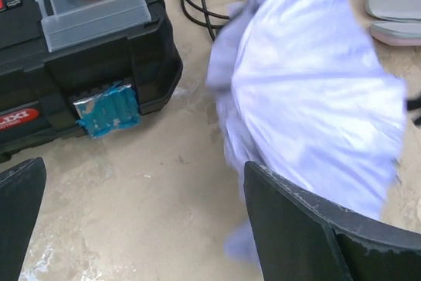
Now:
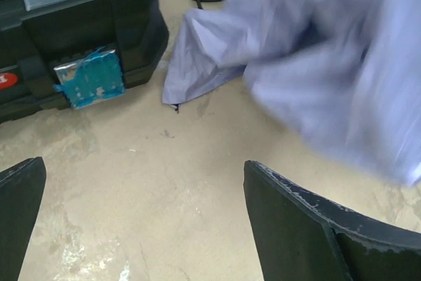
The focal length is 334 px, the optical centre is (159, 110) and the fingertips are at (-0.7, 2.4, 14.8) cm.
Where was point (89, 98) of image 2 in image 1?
[106, 129]
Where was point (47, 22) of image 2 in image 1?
[67, 62]
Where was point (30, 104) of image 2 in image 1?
[50, 136]
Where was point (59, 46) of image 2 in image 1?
[79, 82]
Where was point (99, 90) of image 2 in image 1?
[116, 121]
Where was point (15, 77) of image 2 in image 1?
[36, 111]
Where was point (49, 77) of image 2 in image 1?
[69, 111]
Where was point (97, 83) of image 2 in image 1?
[114, 115]
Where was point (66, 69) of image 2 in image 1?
[84, 103]
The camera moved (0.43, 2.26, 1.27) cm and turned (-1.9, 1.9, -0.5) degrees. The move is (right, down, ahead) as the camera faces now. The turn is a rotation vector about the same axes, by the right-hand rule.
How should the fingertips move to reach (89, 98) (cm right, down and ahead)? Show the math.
Same point in image 1: (106, 129)
Lens distortion: small
With the camera's turn undone = (106, 129) rotated by (1.9, -1.9, 0.5) degrees = (95, 117)
Shift in y = 117 - 98 = 19 px
Pixels from centre = 117 - 110 = 7 px
Depth = (focal length × move down - pixels from centre × move ahead) / shift = (334 × 2.26 - 7 × 1.27) / 19 = (754.84 - 8.89) / 19 = 745.95 / 19 = 39.3 cm
Right of the camera = (x - centre x) × depth / focal length = (89 - 159) × 39.3 / 334 = -8.2 cm
Down from the camera = (y - centre y) × depth / focal length = (98 - 110) × 39.3 / 334 = -1.4 cm
From the fingertips = (right, down, depth) - fingertips = (-8.2, -1.4, 39.3) - (-0.7, 2.4, 14.8) = (-7.5, -3.8, 24.5) cm
Would closing now pinch that exact spot? no
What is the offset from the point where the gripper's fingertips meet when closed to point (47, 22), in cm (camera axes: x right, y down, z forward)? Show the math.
Same point in image 1: (67, 62)
Lens distortion: small
With the camera's turn undone = (67, 62) rotated by (1.9, -1.9, 0.5) degrees = (55, 49)
Shift in y = 49 - 22 = 27 px
Pixels from centre = 49 - 110 = -61 px
Depth = (focal length × move down - pixels from centre × move ahead) / shift = (334 × 2.26 - (-61) × 1.27) / 27 = (754.84 - (-77.47)) / 27 = 832.31 / 27 = 30.8 cm
Right of the camera = (x - centre x) × depth / focal length = (47 - 159) × 30.8 / 334 = -10.3 cm
Down from the camera = (y - centre y) × depth / focal length = (22 - 110) × 30.8 / 334 = -8.1 cm
From the fingertips = (right, down, depth) - fingertips = (-10.3, -8.1, 30.8) - (-0.7, 2.4, 14.8) = (-9.6, -10.5, 16.0) cm
Would closing now pinch that exact spot? no
